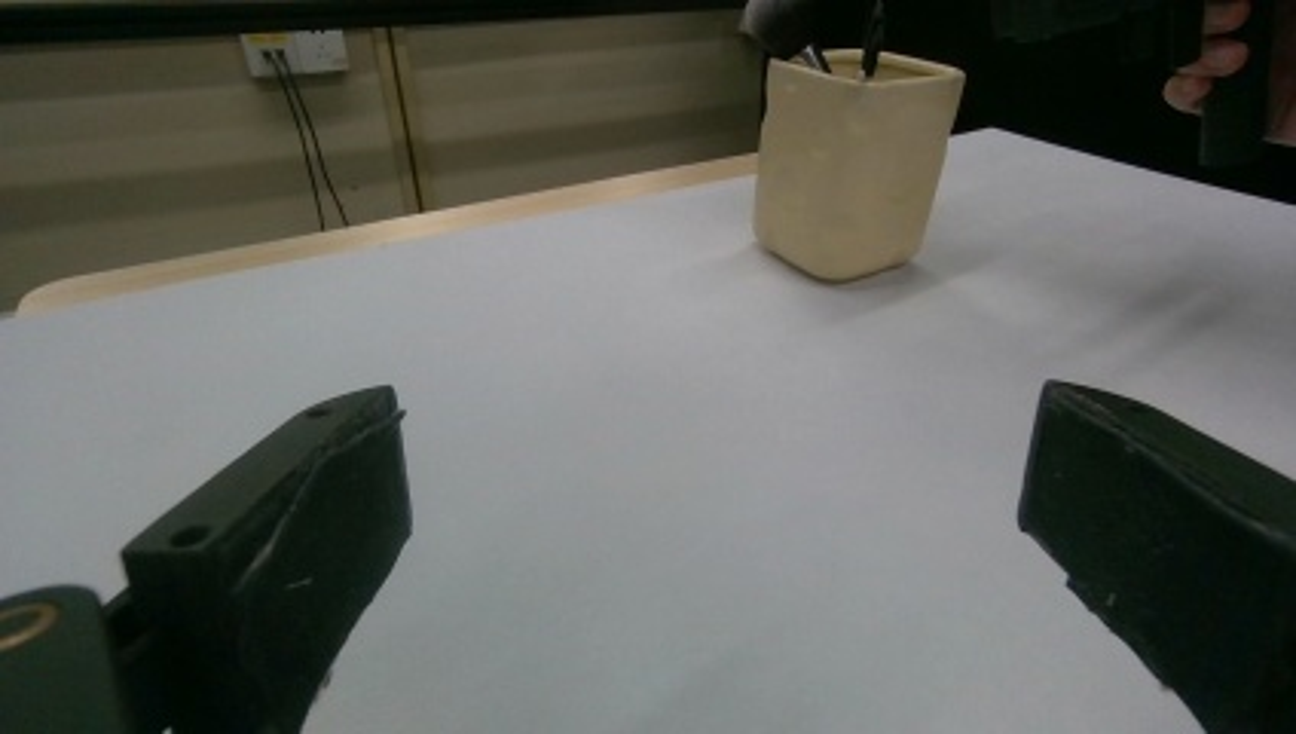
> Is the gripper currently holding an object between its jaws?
No, it is not.
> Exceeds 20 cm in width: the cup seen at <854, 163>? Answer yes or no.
no
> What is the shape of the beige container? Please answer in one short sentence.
The container is roughly square-sided with rounded corners and an open top.
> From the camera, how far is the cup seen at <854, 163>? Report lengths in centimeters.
33 cm
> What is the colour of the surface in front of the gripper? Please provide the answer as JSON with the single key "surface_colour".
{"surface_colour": "white"}
